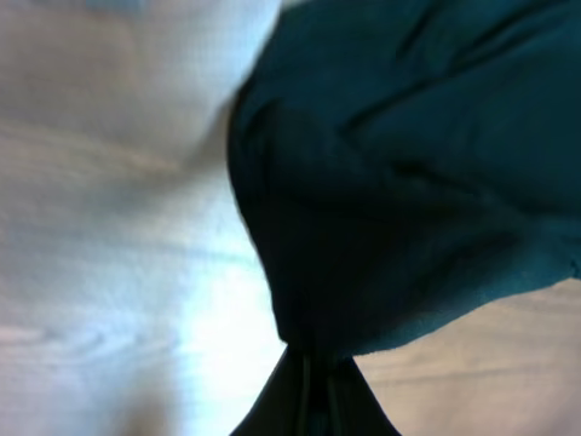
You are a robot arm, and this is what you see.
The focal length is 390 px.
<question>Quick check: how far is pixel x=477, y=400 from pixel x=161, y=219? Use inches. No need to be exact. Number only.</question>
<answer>17</answer>
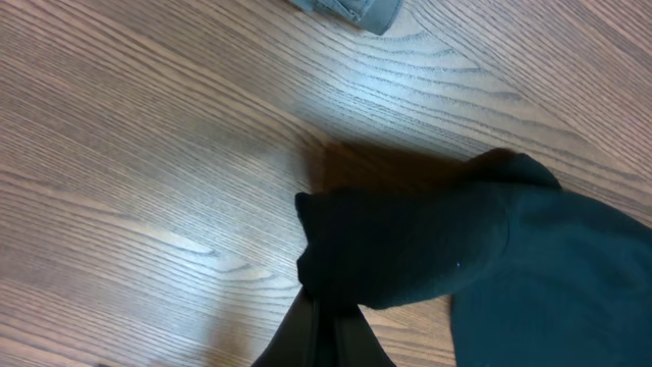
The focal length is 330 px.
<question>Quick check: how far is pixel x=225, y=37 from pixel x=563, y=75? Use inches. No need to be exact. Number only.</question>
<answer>13</answer>
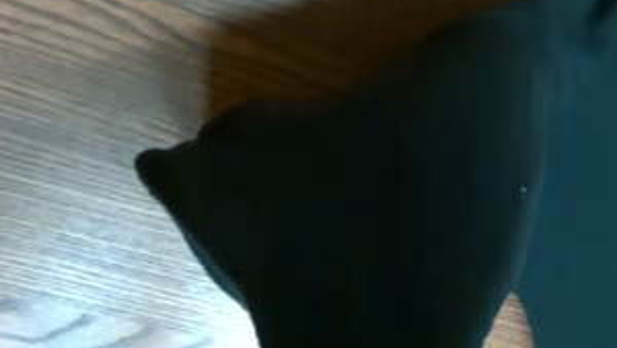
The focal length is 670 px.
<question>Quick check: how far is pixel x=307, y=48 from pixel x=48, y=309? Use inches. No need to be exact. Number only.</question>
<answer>7</answer>
